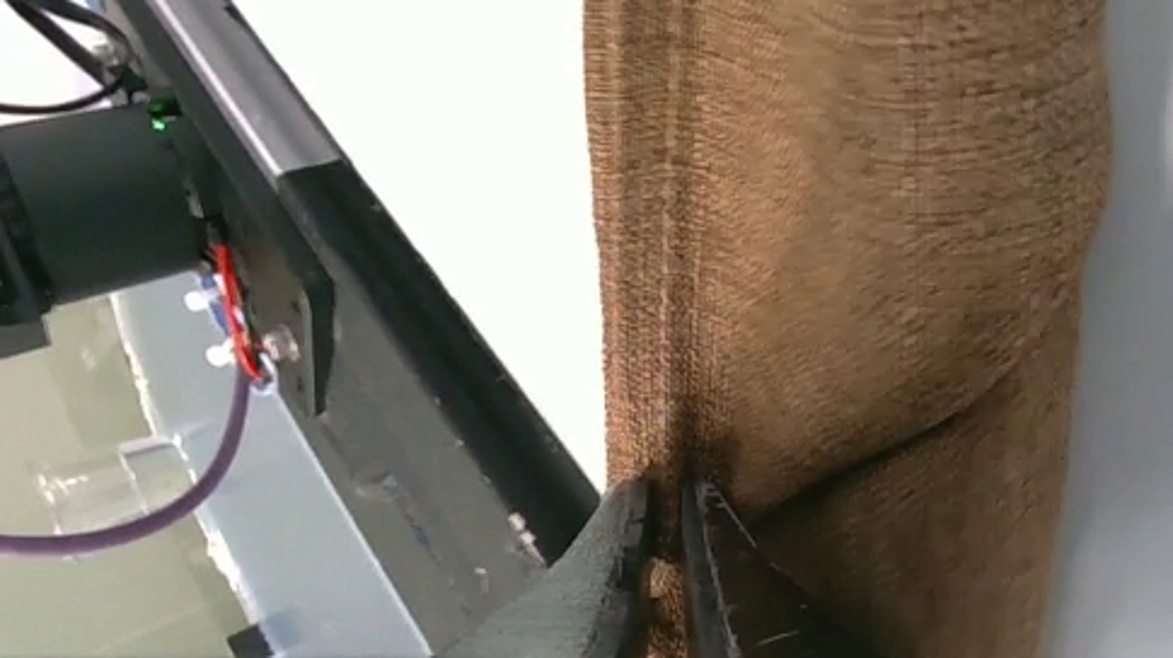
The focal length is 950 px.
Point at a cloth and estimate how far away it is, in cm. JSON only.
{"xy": [847, 97], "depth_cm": 10.9}
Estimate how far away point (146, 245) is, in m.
0.327
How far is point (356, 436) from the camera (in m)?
0.321
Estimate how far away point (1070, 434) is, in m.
0.116
